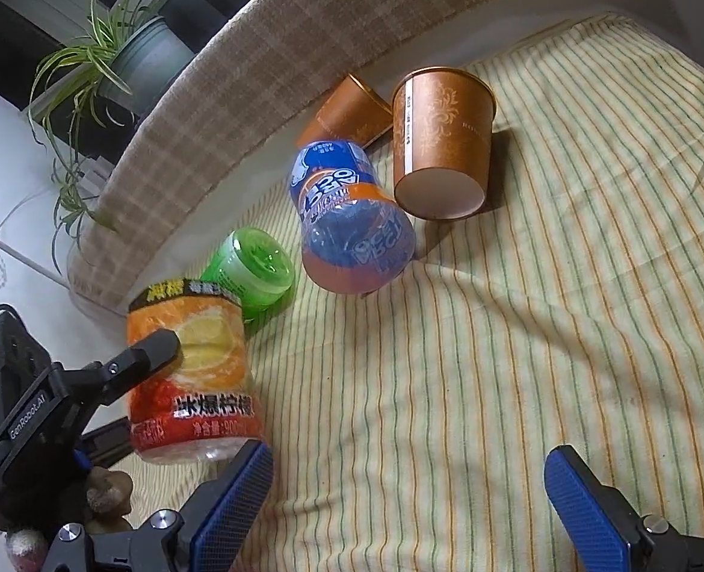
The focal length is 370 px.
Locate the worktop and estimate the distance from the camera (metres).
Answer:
(583,344), 0.125 metres

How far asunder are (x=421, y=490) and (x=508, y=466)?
0.141ft

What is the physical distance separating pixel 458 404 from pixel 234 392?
4.52 inches

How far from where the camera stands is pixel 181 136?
383 mm

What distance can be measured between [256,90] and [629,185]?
1.150 ft

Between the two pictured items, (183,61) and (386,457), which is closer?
(386,457)

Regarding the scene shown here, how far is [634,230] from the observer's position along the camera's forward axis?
0.136m

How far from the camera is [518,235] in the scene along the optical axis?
182 millimetres

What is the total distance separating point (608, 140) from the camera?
17.0 centimetres

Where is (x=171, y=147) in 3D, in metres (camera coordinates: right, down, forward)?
(-0.222, -0.174, 0.392)

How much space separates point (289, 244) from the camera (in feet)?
1.147

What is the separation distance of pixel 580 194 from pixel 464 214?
0.230 feet

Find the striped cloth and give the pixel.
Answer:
(523, 404)

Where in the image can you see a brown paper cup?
[441, 141]

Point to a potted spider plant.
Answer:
(114,55)

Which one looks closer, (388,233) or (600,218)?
(600,218)

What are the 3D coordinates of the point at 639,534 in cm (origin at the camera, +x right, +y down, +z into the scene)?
(6.1, 5.2, 4.8)

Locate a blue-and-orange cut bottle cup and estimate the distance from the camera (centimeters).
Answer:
[348, 218], 19.6 centimeters

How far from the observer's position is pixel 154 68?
1.329 feet

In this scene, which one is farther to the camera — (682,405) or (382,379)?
(382,379)

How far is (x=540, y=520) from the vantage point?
0.107 metres

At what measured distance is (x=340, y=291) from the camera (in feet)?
0.750
